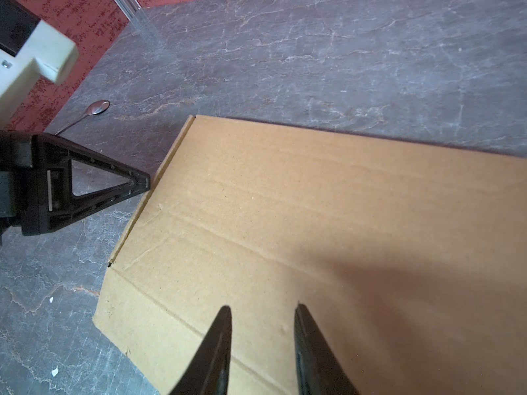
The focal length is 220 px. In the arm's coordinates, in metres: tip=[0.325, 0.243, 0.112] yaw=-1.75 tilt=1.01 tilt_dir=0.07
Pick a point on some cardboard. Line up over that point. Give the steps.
Cardboard: pixel (406, 236)
Spot straight below the gripper: (286, 318)
Error right in the picture ≈ 0.077 m
Error up in the picture ≈ 0.040 m
Picture right, in the arm's axes = (cos(yaw), sin(yaw)) = (cos(-1.75), sin(-1.75)) = (-0.178, -0.984)
Picture up, in the arm's axes = (-sin(yaw), cos(yaw)) = (0.984, -0.178)
Move = error right × picture right + error up × picture up = 0.077 × (-0.178, -0.984) + 0.040 × (0.984, -0.178) = (0.026, -0.083) m
Goal = tip + move = (0.325, 0.243) + (0.026, -0.083) = (0.351, 0.160) m
Length of the move = √(0.026² + (-0.083)²) = 0.087 m
Lined up before the move (within 0.02 m)? 0.087 ≥ 0.02, so no
